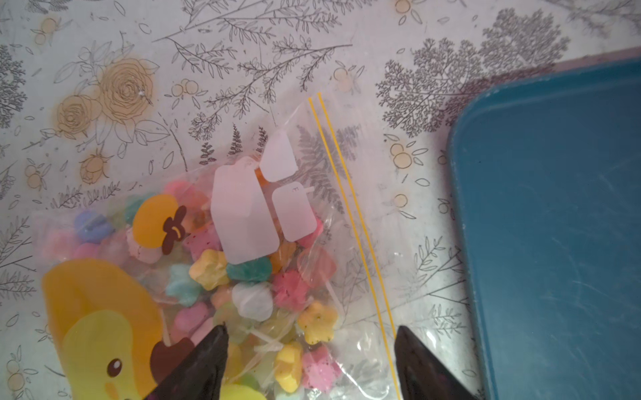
the dark blue tray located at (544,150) side-to-side offset relative to the gripper: 134 mm to the right
gripper advance to level with the dark blue tray: 67 mm
EE-frame vertical error the dark blue tray: 57 mm up
